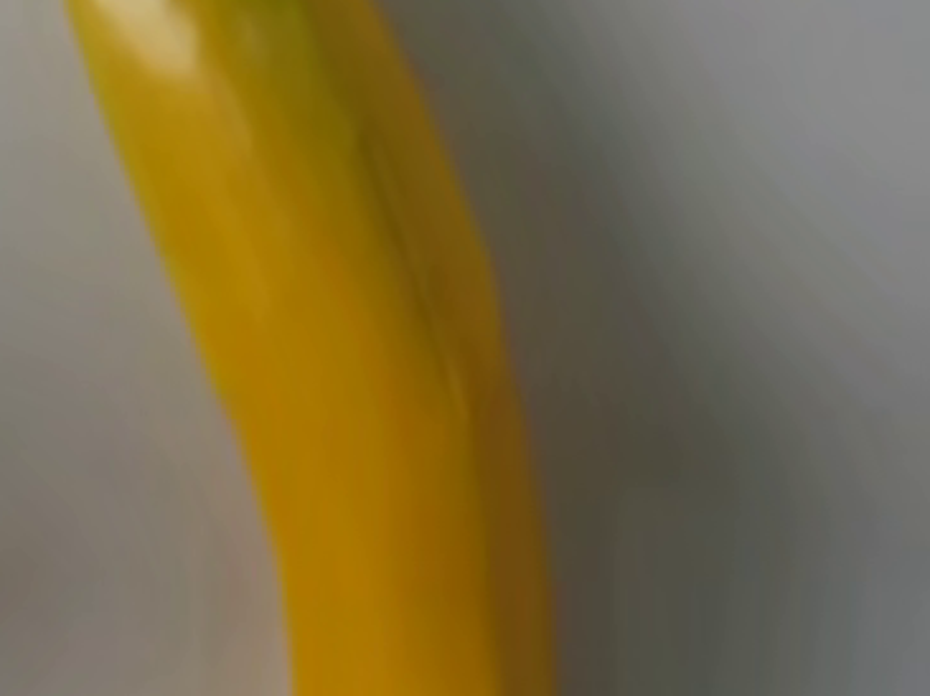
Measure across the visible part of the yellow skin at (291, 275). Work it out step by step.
Actual size ≈ 3.5 cm
Opposite edges: (185, 304), (474, 226)
Size in the image = √((474 - 185)² + (304 - 226)²) = 299 px
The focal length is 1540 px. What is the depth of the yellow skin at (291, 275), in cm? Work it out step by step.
Distance = focal length × actual size / size in the image = 1540 × 3.5 / 299 = 18.0 cm
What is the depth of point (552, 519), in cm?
22.0
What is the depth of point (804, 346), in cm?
21.6
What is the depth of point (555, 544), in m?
0.221
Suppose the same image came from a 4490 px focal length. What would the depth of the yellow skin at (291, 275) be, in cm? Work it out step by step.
Distance = focal length × actual size / size in the image = 4490 × 3.5 / 299 = 52.6 cm
